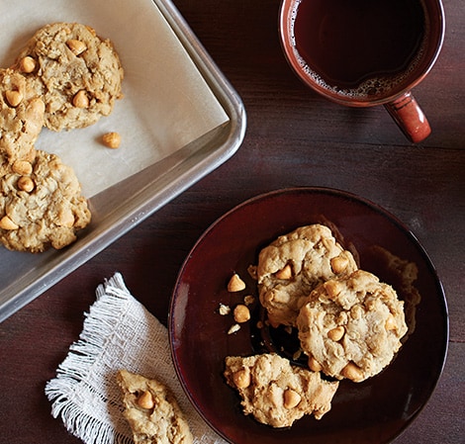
Q: In the real world, how long is the cookie at x=278, y=389?
A: Maybe 6.7 cm.
Q: teleop here, will the mug handle at x=410, y=118 fit between the pads at 4 cm open? Yes or no?
A: Yes
